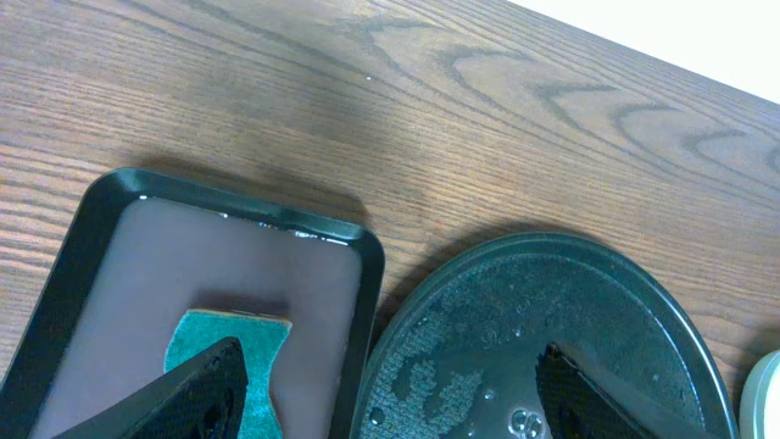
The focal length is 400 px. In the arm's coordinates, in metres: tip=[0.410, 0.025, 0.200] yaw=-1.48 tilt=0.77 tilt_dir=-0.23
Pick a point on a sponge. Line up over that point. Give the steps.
Sponge: at (262, 335)
Spot straight below the gripper: (304, 338)
Gap right in the image ≈ -0.029 m
Gap up in the image ≈ 0.002 m
Image right, in the arm's axes = (cos(yaw), sin(yaw)) = (cos(-1.48), sin(-1.48)) = (0.091, -0.996)
Image up, in the arm's axes = (-sin(yaw), cos(yaw)) = (0.996, 0.091)
Move = gap right * image right + gap up * image up = -0.029 * (0.091, -0.996) + 0.002 * (0.996, 0.091) = (-0.001, 0.029) m
Target = tip + move = (0.410, 0.025) + (-0.001, 0.029) = (0.409, 0.054) m
Distance to move = sqrt((-0.001)^2 + 0.029^2) = 0.029 m
Lined up before the move (within 0.02 m)? 0.029 >= 0.02, so no
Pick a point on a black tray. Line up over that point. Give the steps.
Black tray: at (365, 293)
Spot straight below the gripper: (304, 338)
Gap right in the image ≈ 0.041 m
Gap up in the image ≈ 0.033 m
Image right, in the arm's axes = (cos(yaw), sin(yaw)) = (cos(-1.48), sin(-1.48)) = (0.091, -0.996)
Image up, in the arm's axes = (-sin(yaw), cos(yaw)) = (0.996, 0.091)
Move = gap right * image right + gap up * image up = 0.041 * (0.091, -0.996) + 0.033 * (0.996, 0.091) = (0.037, -0.038) m
Target = tip + move = (0.410, 0.025) + (0.037, -0.038) = (0.447, -0.013) m
Distance to move = sqrt(0.037^2 + (-0.038)^2) = 0.053 m
Lined up before the move (within 0.02 m)? 0.053 >= 0.02, so no
